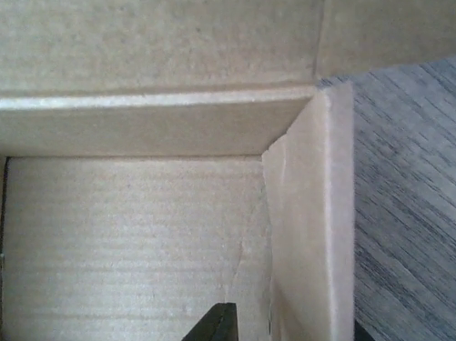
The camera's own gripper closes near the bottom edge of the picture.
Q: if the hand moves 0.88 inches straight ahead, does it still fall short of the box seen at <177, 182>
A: Yes.
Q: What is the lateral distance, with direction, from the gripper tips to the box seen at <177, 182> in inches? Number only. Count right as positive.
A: -1.3
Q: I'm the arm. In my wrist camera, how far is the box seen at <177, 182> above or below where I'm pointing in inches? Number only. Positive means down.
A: -1.0
